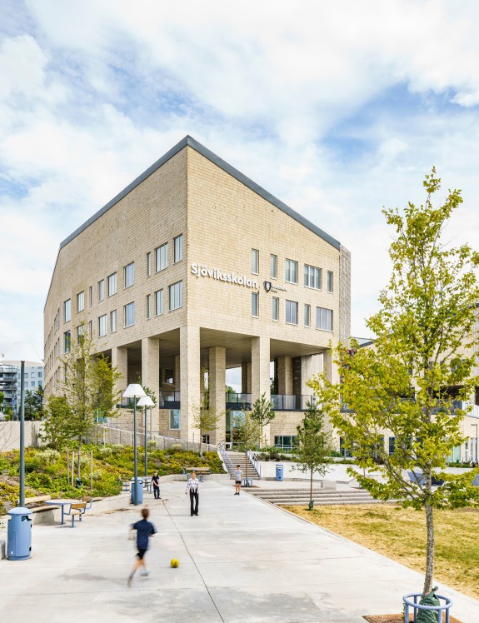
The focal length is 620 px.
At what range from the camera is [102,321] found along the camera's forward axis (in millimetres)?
66077

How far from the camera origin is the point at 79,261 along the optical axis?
239 ft

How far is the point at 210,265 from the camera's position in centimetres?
5033

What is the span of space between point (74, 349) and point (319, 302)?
30.4 metres

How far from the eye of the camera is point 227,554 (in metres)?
15.6

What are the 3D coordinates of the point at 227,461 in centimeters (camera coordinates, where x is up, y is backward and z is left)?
(-1046, -4361, 82)

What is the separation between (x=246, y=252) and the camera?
5329cm

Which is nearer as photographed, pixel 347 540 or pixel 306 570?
pixel 306 570

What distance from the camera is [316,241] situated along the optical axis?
2385 inches

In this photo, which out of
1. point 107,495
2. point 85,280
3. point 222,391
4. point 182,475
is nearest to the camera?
point 107,495

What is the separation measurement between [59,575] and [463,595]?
26.7 ft

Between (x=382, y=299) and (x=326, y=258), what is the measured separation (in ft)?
165

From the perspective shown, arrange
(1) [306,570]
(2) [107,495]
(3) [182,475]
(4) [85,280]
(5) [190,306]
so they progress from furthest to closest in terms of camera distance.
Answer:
(4) [85,280] → (5) [190,306] → (3) [182,475] → (2) [107,495] → (1) [306,570]

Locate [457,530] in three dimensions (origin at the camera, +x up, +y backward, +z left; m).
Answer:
(-8.46, -24.06, -8.45)

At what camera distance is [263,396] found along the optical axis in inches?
2035

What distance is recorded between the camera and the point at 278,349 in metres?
62.6

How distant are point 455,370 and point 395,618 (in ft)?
13.8

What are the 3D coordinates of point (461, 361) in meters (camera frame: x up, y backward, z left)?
(-0.84, -10.56, -3.76)

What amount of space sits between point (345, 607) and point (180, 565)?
4593mm

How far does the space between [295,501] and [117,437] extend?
66.6 ft

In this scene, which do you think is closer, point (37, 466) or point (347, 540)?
point (347, 540)

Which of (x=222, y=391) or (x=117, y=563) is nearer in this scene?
(x=117, y=563)

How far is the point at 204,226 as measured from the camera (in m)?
50.3
